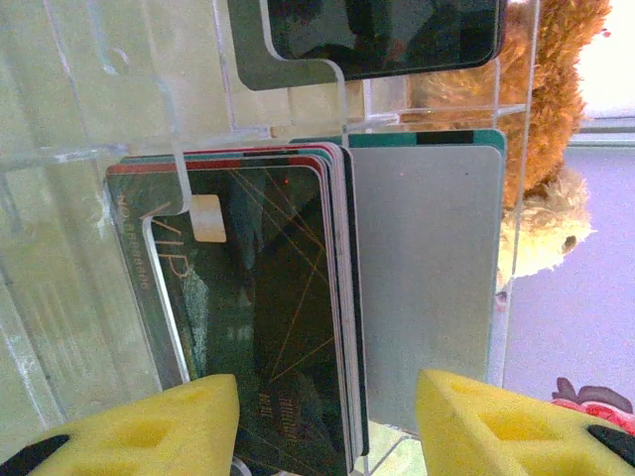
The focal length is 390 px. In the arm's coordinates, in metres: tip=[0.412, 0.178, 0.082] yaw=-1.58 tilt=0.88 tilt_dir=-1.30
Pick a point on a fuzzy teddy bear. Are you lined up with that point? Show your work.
Fuzzy teddy bear: pixel (556, 149)
Going straight down, the gripper lands at: (175, 315)
Error right in the picture: about 0.176 m
Error up in the picture: about 0.055 m
Picture right, in the arm's axes = (cos(yaw), sin(yaw)) = (cos(-1.58), sin(-1.58)) = (-0.009, -1.000)
Picture up, in the arm's axes = (-sin(yaw), cos(yaw)) = (1.000, -0.009)
Move = error right * picture right + error up * picture up = 0.176 * (-0.009, -1.000) + 0.055 * (1.000, -0.009) = (0.053, -0.176) m
New position = tip + move = (0.412, 0.178) + (0.053, -0.176) = (0.465, 0.002) m
Distance to move = sqrt(0.053^2 + (-0.176)^2) = 0.184 m
Lined up (within 0.02 m)? 0.184 >= 0.02, so no
